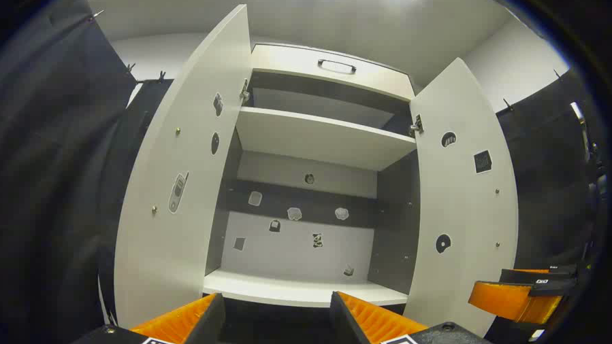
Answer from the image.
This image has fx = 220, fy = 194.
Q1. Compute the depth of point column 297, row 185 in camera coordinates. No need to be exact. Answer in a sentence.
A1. The depth is 720 millimeters.

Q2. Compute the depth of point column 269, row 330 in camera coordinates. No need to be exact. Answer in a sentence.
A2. The depth is 483 millimeters.

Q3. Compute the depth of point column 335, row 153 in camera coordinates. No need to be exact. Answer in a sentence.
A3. The depth is 681 millimeters.

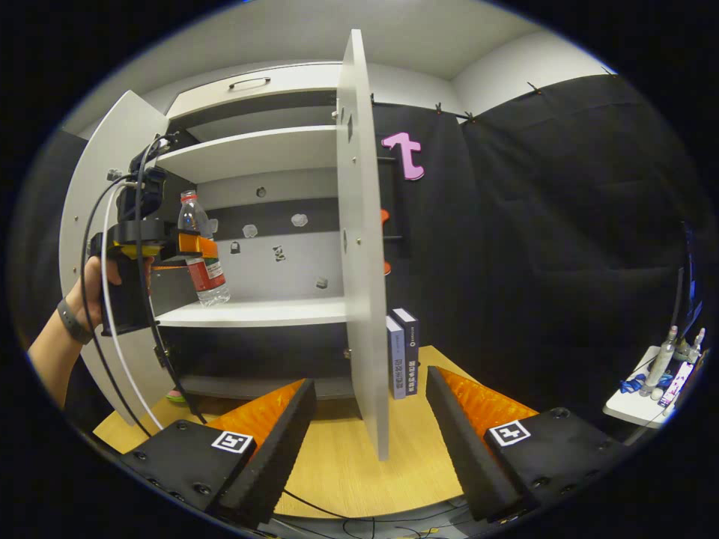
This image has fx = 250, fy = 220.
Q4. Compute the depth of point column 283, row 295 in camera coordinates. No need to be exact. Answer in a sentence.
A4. The depth is 788 millimeters.

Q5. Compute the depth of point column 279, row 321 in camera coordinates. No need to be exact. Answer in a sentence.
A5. The depth is 505 millimeters.

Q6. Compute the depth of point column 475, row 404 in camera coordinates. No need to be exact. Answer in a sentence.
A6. The depth is 91 millimeters.

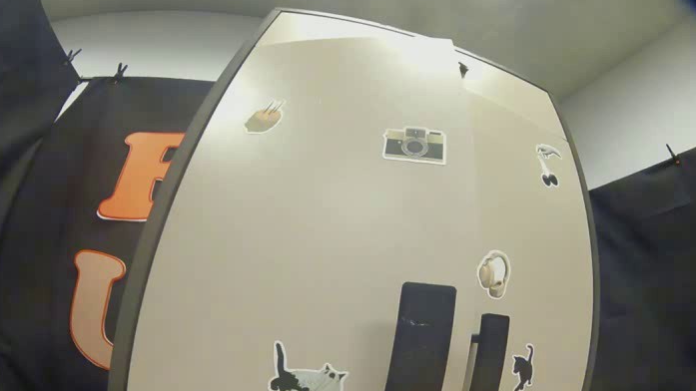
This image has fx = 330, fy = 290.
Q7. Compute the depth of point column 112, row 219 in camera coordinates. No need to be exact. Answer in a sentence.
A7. The depth is 658 millimeters.

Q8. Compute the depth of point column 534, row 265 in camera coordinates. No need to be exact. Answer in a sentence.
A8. The depth is 297 millimeters.

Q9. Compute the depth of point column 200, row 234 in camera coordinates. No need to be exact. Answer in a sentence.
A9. The depth is 246 millimeters.

